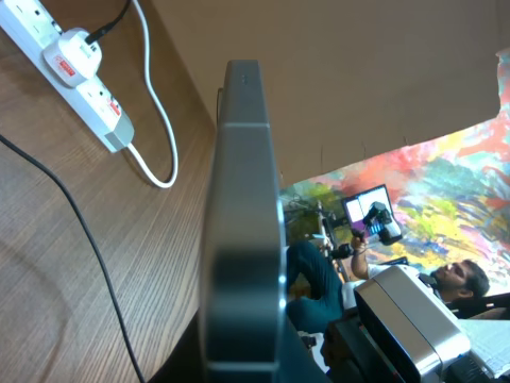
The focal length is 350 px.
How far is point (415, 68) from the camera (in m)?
0.773
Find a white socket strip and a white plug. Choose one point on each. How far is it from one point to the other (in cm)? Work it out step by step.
White socket strip: at (21, 16), depth ~ 35.6 cm
White plug: at (73, 56), depth ~ 36.9 cm
Difference across the image ~ 6.1 cm
Depth difference = 36.9 - 35.6 = 1.3 cm
Total distance = sqrt(difference across the image**2 + depth difference**2) = sqrt(6.1**2 + 1.3**2) = 6.2 cm
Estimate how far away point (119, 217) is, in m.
0.450
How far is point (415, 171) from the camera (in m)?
2.631
